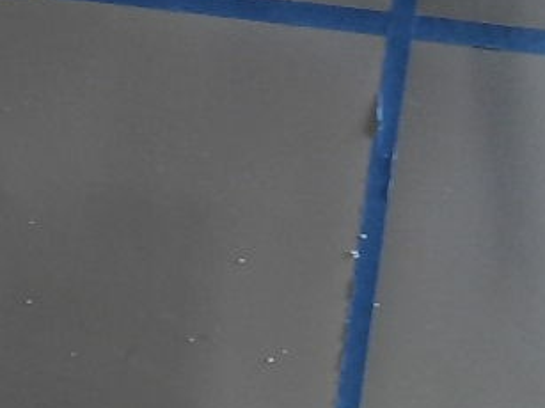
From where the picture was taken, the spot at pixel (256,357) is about 0.338 m away.
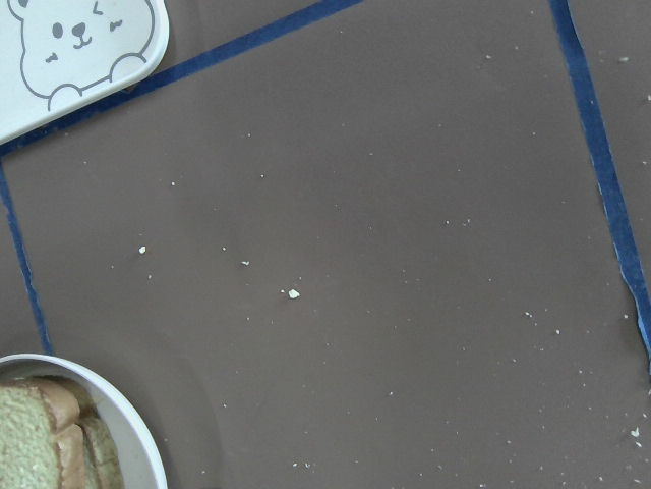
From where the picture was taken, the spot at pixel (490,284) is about 0.268 m away.
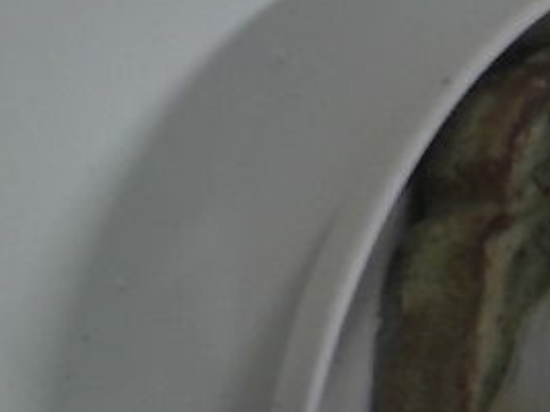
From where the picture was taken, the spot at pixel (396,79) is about 0.191 m away.
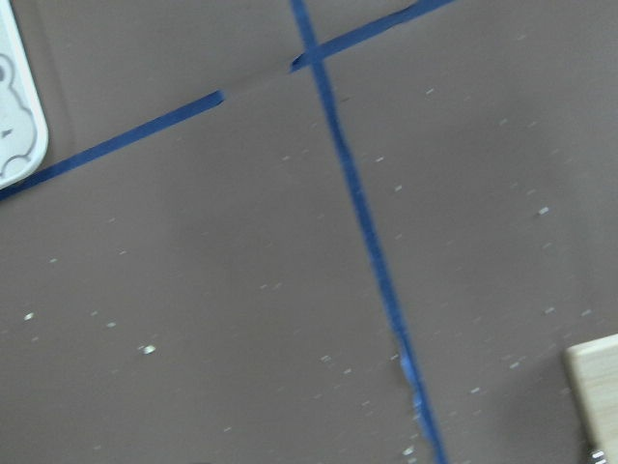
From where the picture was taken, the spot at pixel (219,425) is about 0.337 m away.
